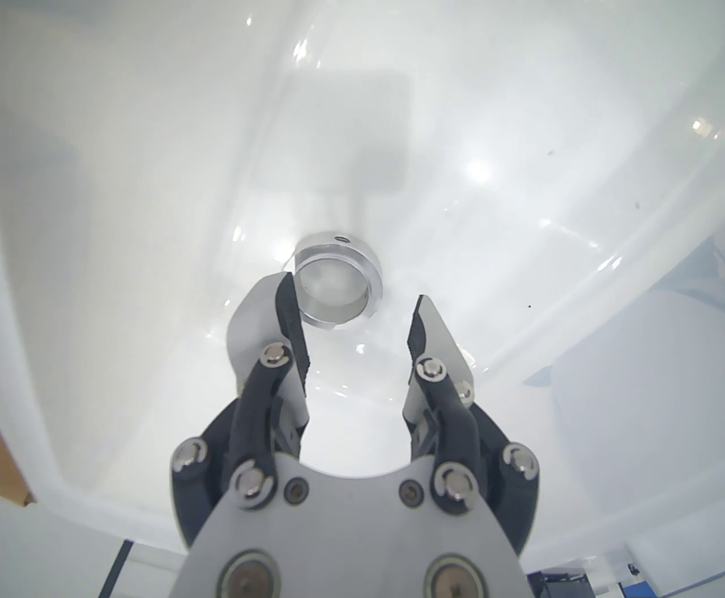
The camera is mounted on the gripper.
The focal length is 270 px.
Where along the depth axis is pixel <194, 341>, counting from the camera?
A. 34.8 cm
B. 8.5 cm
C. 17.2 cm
C
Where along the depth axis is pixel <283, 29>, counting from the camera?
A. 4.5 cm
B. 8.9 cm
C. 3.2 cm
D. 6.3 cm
B
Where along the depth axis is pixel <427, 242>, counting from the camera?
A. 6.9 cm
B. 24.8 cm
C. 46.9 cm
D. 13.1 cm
D
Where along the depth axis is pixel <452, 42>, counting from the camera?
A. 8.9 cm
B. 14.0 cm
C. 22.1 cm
A
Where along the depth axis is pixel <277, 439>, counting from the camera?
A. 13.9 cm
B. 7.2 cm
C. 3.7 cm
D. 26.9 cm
B
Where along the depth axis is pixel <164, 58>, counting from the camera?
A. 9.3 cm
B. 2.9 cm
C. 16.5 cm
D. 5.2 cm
A
